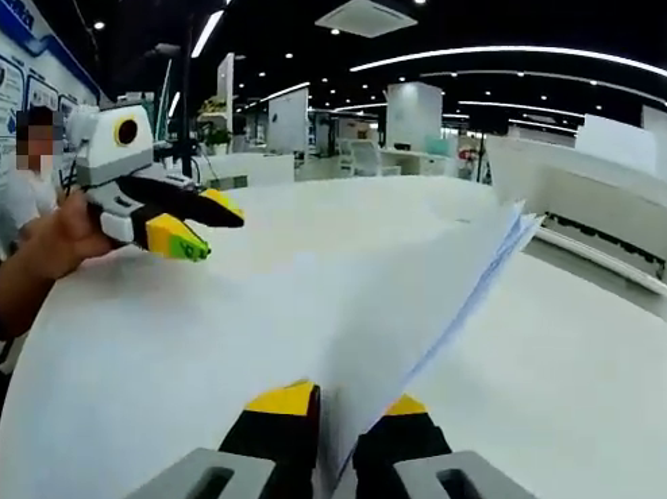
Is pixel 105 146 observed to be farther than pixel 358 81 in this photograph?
No

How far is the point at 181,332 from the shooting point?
0.532 ft

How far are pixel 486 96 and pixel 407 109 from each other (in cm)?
188.7

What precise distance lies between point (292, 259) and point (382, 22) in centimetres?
363.6

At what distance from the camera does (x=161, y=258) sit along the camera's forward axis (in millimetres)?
272

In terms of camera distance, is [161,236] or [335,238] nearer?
[161,236]

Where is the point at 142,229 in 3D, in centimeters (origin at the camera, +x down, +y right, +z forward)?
(-1.5, -13.8, 17.2)

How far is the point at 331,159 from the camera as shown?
204.13 inches

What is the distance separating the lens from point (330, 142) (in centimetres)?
508.4

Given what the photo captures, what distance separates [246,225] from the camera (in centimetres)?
38.0

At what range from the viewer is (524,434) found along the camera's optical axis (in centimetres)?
8.9

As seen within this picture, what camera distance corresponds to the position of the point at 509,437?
9.0 centimetres

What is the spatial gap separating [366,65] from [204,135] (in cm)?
332.3

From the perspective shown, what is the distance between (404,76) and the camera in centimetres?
497.5

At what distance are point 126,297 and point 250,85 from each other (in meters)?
6.147

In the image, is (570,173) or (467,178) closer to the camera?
(570,173)

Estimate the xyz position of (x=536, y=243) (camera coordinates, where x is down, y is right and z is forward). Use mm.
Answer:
(-11, 302, 345)
